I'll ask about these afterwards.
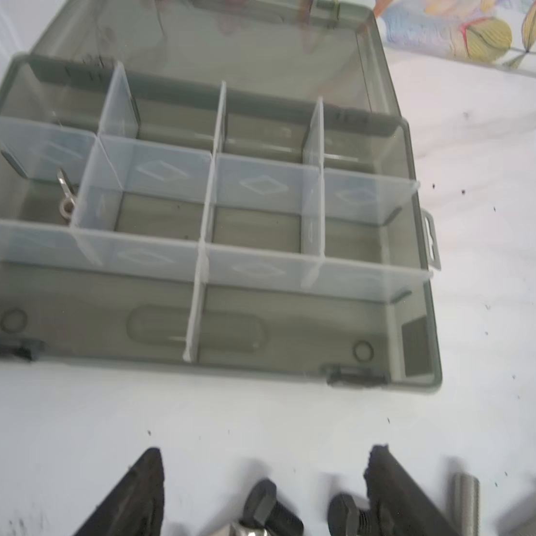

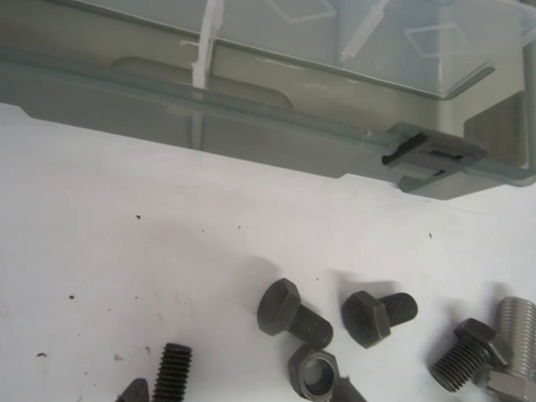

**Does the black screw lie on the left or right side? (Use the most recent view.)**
left

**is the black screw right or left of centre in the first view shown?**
right

